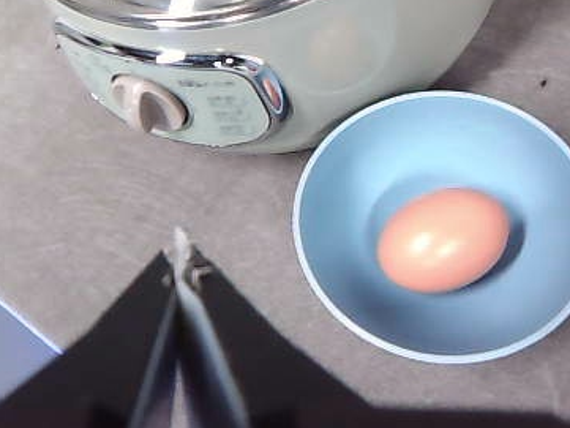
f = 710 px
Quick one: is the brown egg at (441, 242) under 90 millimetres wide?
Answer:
Yes
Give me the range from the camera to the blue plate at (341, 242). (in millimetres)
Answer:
342 millimetres
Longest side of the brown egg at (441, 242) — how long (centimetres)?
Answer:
6.1 centimetres
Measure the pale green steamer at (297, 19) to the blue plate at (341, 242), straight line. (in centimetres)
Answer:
11.7 centimetres
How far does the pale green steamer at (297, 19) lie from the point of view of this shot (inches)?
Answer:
11.3 inches
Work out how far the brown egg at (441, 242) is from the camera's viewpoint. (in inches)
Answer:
12.3 inches
